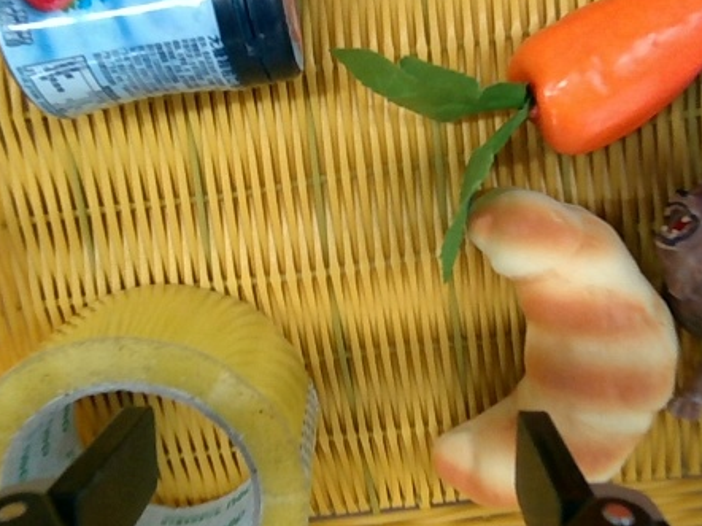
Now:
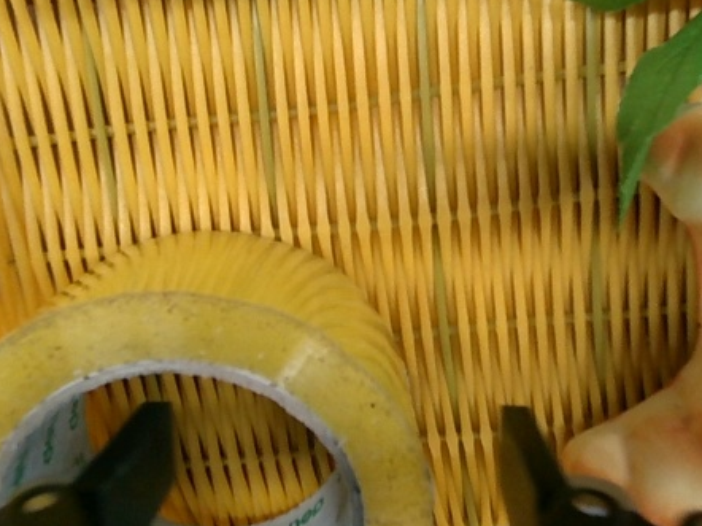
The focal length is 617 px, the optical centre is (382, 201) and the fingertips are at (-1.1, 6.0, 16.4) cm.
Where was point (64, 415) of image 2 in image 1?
[57, 420]
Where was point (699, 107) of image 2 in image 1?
[504, 193]
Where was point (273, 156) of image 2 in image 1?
[208, 228]
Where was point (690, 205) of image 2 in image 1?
[498, 265]
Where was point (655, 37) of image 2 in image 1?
[484, 136]
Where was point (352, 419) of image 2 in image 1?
[247, 422]
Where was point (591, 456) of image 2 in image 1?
[448, 450]
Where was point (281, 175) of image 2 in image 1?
[214, 241]
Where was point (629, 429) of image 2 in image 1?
[478, 428]
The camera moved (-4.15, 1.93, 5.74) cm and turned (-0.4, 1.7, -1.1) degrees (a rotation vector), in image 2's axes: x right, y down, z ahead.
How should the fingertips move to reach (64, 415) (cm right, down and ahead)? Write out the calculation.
Match in image 1: (57, 420)
Lens distortion: small
With the camera's turn undone = (57, 420) rotated by (0.4, -1.7, 1.1) degrees = (30, 412)
Shift in x = 30 − 64 = -34 px
Pixels from centre = 30 − 382 = -352 px
Depth = (focal length × move right − pixels from centre × move ahead) / shift = (617 × (-4.15) − (-352) × 5.74) / (-34) = (-2560.55 − (-2020.48)) / (-34) = -540.07 / (-34) = 15.9 cm
Right of the camera = (x − centre x) × depth / focal length = (64 − 382) × 15.9 / 617 = -8.2 cm
Down from the camera = (y − centre y) × depth / focal length = (415 − 201) × 15.9 / 617 = 5.5 cm
Offset = (right, down, depth) − fingertips = (-8.2, 5.5, 15.9) − (-1.1, 6.0, 16.4) = (-7.1, -0.5, -0.5) cm
If I closed now, would that point be between the fingertips? no
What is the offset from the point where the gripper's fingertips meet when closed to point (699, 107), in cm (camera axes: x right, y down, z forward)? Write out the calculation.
Match in image 1: (504, 193)
Lens distortion: small
With the camera's turn undone = (504, 193) rotated by (0.4, -1.7, 1.1) degrees = (485, 191)
Shift in x = 485 − 699 = -214 px
Pixels from centre = 485 − 382 = 103 px
Depth = (focal length × move right − pixels from centre × move ahead) / shift = (617 × (-4.15) − 103 × 5.74) / (-214) = (-2560.55 − 591.22) / (-214) = -3151.77 / (-214) = 14.7 cm
Right of the camera = (x − centre x) × depth / focal length = (699 − 382) × 14.7 / 617 = 7.6 cm
Down from the camera = (y − centre y) × depth / focal length = (107 − 201) × 14.7 / 617 = -2.2 cm
Offset = (right, down, depth) − fingertips = (7.6, -2.2, 14.7) − (-1.1, 6.0, 16.4) = (8.7, -8.2, -1.7) cm
If I closed now, would that point be between the fingertips? no
